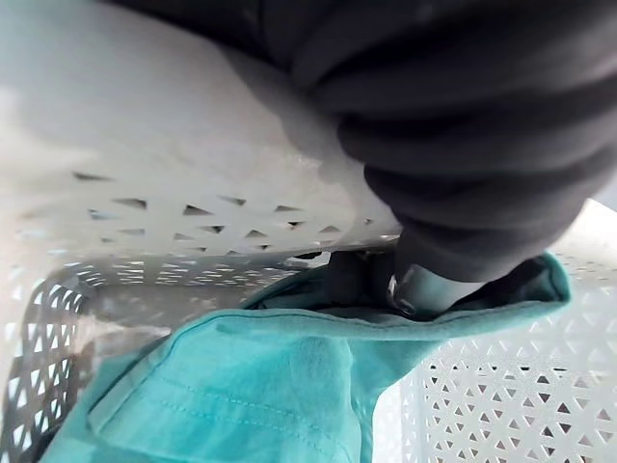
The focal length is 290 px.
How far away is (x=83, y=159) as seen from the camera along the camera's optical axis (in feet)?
0.224

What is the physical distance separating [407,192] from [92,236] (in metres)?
0.111

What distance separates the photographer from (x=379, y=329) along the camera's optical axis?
9.9 centimetres

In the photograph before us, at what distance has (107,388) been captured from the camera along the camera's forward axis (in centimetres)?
10.7

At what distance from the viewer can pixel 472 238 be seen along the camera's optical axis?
74 mm

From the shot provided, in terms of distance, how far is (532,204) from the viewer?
0.202ft

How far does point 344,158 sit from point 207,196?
42mm

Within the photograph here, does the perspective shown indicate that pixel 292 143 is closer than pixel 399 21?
No

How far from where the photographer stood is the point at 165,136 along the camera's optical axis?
0.218 ft

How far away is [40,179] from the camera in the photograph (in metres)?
0.071

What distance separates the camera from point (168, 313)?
20.3 cm

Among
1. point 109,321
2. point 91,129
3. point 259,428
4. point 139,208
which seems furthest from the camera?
point 109,321

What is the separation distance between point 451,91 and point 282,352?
10.7 centimetres

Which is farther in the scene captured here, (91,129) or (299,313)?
(299,313)

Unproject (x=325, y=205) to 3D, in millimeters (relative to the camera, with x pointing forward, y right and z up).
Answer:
(92, 3, 11)

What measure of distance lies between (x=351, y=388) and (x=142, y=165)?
130 millimetres

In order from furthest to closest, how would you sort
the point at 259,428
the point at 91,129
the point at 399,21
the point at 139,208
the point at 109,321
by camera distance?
1. the point at 109,321
2. the point at 259,428
3. the point at 139,208
4. the point at 91,129
5. the point at 399,21

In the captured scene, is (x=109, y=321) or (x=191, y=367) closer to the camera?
(x=191, y=367)

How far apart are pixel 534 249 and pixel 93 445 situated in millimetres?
145

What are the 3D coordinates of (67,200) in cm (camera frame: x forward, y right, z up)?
(8.3, -7.0, 1.2)

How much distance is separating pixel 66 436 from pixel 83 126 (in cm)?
10.0

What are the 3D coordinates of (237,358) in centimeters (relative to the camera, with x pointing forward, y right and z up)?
(11.4, -3.1, -4.6)

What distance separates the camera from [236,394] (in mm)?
118
